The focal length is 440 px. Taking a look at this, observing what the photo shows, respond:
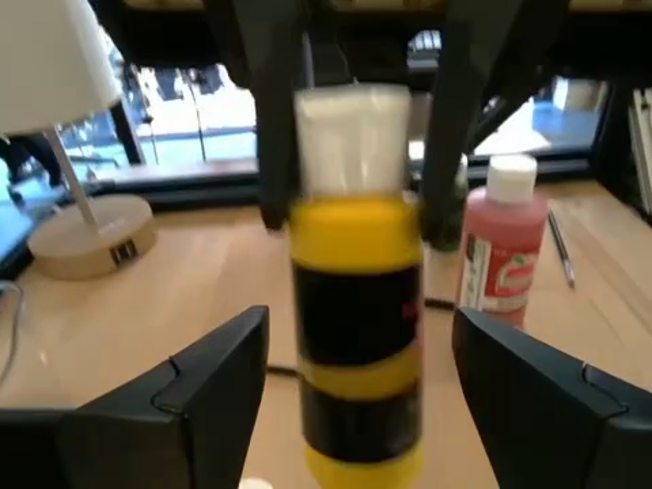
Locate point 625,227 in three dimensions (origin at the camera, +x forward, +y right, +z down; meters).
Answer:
(0.485, 0.329, -0.019)

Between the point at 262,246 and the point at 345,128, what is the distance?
0.421 meters

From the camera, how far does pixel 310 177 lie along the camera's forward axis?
0.102 m

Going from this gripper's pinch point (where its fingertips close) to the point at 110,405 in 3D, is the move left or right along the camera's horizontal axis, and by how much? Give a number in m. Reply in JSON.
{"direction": "left", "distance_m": 0.037}

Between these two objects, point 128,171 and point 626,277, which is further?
point 128,171

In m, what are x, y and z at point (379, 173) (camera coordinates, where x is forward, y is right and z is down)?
(0.098, 0.012, -0.016)

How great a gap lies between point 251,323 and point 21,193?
10.564ft

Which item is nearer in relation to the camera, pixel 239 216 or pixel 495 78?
pixel 495 78

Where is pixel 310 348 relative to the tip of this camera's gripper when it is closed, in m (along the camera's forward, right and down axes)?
(-0.002, -0.012, 0.005)

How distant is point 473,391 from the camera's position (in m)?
0.094

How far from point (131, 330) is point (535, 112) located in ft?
10.532

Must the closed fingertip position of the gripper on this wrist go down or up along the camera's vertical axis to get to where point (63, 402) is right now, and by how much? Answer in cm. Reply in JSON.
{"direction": "down", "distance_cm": 10.7}

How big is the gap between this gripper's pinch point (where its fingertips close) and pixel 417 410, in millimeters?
28

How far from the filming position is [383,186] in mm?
98

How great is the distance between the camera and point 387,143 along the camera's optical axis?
97 millimetres

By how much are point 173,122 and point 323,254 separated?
10.042 ft

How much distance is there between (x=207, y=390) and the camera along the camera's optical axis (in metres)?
0.065

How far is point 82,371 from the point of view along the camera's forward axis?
37.1 cm

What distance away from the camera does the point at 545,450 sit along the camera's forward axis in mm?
70

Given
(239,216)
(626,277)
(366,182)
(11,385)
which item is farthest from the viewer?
(239,216)

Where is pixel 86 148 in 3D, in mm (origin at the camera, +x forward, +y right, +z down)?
(2985, -1650, -659)

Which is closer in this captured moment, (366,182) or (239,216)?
(366,182)

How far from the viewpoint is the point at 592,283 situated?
412mm

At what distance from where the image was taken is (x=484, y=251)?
0.281m

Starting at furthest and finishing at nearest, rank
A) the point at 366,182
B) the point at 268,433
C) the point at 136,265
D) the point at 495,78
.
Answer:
the point at 136,265
the point at 268,433
the point at 495,78
the point at 366,182

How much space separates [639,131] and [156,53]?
55.2cm

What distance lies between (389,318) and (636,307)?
383 millimetres
